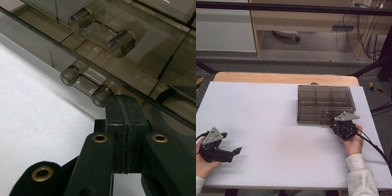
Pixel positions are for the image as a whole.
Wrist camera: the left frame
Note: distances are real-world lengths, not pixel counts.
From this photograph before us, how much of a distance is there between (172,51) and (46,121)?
86mm

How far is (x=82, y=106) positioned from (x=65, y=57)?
0.039 metres

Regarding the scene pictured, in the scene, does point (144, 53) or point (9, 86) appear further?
point (9, 86)

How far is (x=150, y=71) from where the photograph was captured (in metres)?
0.094

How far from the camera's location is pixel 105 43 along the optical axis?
0.287 ft

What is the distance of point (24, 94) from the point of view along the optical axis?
0.422 feet

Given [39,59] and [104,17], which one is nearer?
[104,17]

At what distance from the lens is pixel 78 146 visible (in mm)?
112

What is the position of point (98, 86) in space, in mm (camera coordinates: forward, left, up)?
(98, 0, 6)

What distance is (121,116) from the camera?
78 mm

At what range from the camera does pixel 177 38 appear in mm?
73

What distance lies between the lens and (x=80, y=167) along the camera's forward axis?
0.177 feet

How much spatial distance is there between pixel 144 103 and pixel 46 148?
0.065m

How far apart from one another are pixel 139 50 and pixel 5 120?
0.310 ft

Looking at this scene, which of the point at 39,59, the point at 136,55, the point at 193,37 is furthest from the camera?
the point at 39,59

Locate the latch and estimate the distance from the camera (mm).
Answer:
(86, 85), 100 mm

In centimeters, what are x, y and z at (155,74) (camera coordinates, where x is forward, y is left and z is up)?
(9.3, -3.0, 1.3)

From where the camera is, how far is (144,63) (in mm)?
92
